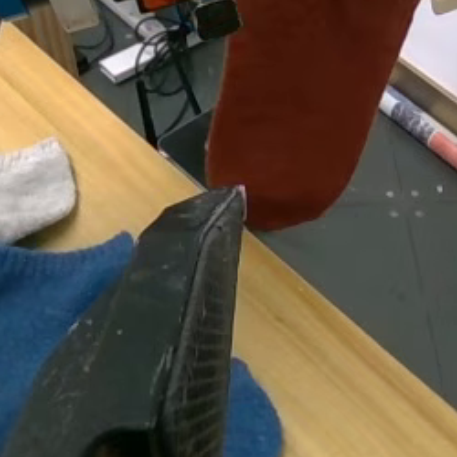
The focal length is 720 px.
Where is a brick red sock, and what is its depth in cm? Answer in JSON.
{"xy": [328, 15], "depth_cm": 32.4}
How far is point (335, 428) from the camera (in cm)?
32.1
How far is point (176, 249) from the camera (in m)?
0.079
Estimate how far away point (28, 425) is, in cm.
6.0
